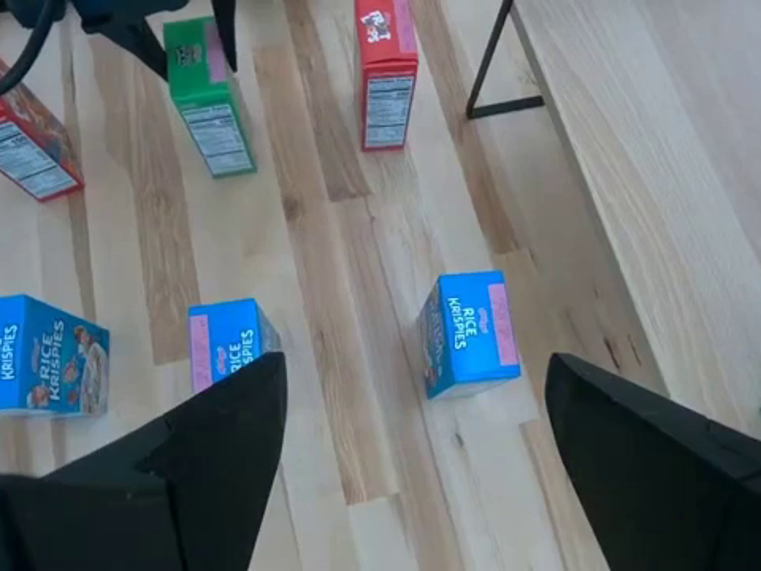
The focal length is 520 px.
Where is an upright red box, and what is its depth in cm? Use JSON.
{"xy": [386, 57], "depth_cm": 38.7}
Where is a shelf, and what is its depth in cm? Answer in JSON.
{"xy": [715, 175], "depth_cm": 33.8}
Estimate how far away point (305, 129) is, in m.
0.508
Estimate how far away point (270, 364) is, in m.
0.099
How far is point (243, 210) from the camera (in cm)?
48.0
